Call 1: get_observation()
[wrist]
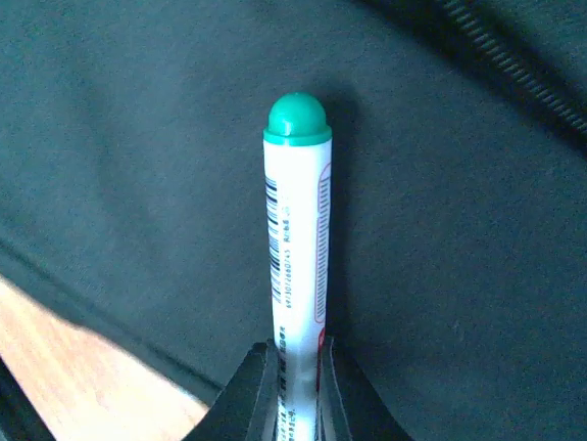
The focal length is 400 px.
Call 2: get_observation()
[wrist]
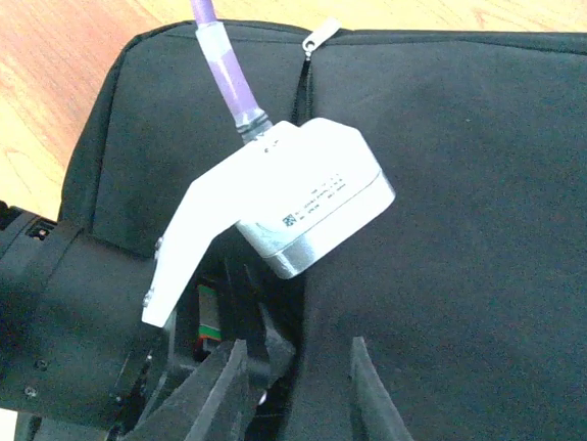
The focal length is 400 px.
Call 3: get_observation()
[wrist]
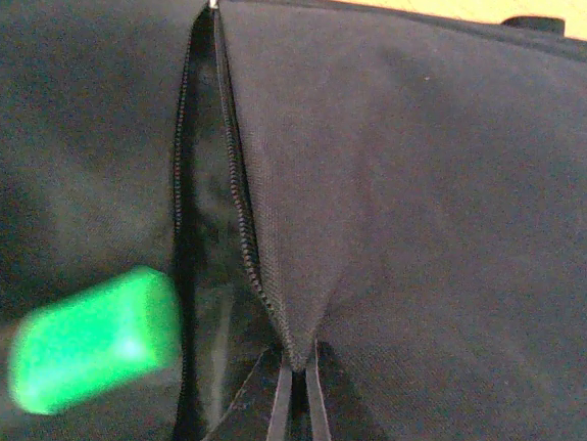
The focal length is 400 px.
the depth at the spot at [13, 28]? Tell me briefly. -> Around 23.9 cm.
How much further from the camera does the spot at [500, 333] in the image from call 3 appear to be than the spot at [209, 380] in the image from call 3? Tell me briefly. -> That's about 2.7 cm.
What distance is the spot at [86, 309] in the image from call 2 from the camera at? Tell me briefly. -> Maybe 11.5 cm.
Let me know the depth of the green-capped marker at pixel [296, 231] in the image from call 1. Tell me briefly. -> Around 7.5 cm.
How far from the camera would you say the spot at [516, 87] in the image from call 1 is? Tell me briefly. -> The depth is 8.0 cm.
